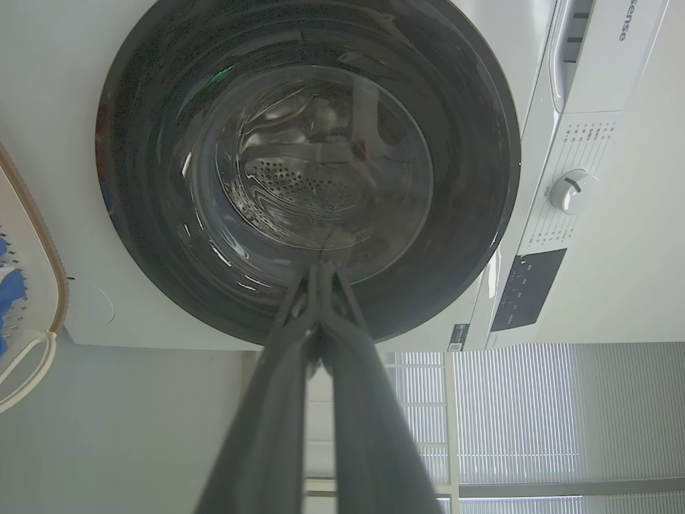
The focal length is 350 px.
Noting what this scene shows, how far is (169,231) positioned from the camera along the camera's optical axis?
0.448 m

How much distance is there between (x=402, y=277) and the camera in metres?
0.504

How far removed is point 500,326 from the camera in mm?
609

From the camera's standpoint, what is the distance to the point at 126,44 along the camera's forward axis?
33.1 cm

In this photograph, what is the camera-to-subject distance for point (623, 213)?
1.694 ft

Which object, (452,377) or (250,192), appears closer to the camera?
(250,192)

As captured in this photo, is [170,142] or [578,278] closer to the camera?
[170,142]

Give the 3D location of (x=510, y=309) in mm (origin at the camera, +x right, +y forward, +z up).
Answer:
(278, 591, -87)

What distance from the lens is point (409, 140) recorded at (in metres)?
0.436

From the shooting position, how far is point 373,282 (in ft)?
1.699

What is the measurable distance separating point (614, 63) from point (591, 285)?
1.158 ft

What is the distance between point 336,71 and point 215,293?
33.6 cm

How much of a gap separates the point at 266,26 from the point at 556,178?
402 millimetres

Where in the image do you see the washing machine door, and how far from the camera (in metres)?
(486, 178), 0.415 metres

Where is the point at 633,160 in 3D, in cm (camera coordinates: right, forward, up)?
(39.4, 47.0, 13.0)

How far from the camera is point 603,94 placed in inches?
16.23

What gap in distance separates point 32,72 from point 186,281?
30.1 centimetres

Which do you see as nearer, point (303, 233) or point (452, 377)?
point (303, 233)
